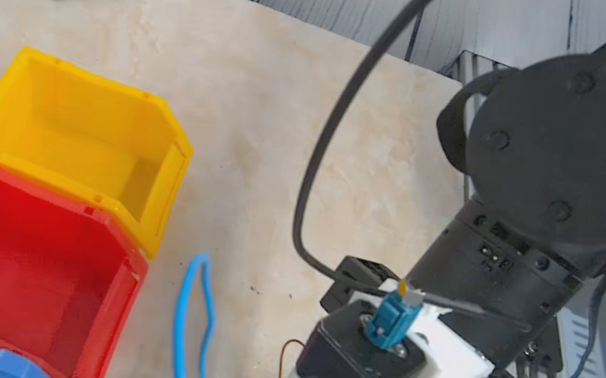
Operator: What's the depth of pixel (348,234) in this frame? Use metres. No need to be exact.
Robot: 0.54 metres
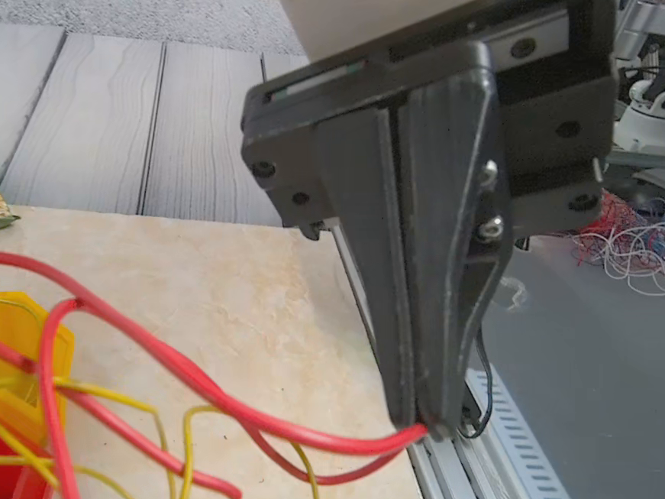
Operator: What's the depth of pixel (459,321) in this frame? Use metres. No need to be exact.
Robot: 0.13 metres
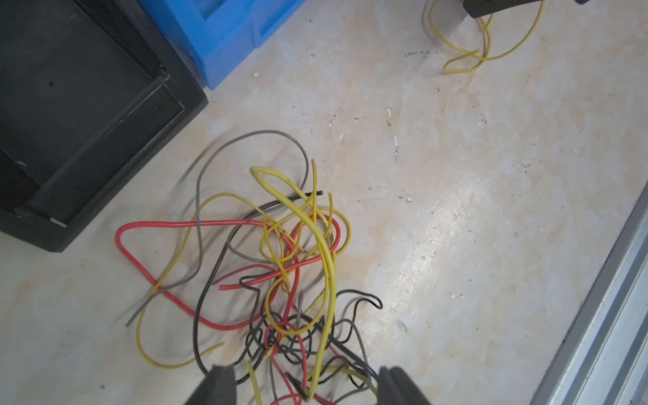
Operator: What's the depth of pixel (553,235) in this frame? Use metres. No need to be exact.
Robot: 0.25 metres
